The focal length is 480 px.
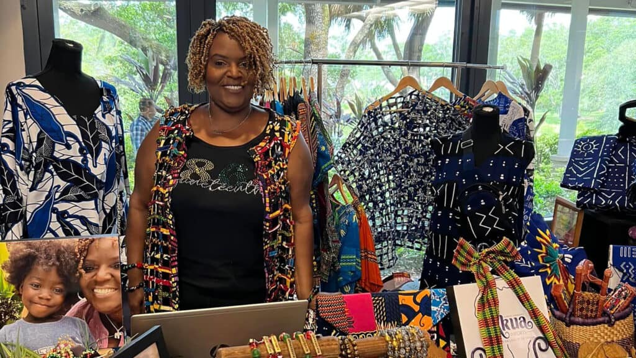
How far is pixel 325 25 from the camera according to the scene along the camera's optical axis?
2578 mm

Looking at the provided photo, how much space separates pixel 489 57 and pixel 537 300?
2.07m

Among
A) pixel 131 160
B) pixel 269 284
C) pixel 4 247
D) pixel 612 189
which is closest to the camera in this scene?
pixel 4 247

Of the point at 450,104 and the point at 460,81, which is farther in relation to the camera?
the point at 460,81

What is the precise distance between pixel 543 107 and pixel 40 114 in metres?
2.59

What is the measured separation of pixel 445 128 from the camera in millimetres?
2160

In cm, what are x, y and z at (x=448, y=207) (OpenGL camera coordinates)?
(42, -9, -156)

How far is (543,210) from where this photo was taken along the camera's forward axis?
9.66ft

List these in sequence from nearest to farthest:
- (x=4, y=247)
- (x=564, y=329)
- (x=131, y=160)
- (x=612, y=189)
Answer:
(x=4, y=247), (x=564, y=329), (x=612, y=189), (x=131, y=160)

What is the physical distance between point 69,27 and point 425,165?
1.85 metres

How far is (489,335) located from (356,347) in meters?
0.31

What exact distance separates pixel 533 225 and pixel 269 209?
923mm

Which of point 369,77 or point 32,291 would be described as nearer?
point 32,291

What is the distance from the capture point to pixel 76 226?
1.50m

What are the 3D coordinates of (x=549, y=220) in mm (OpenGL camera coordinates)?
(1396, -249, -2896)

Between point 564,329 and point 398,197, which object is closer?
point 564,329

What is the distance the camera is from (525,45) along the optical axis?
2793 millimetres

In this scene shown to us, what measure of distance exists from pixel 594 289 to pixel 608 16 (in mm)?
2287

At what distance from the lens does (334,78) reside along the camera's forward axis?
2631 millimetres

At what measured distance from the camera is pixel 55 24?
2320 millimetres

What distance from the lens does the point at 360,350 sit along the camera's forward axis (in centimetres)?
84

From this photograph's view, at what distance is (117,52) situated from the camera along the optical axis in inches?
95.2

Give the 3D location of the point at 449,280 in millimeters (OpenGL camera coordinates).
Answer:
(425, -328, -1552)
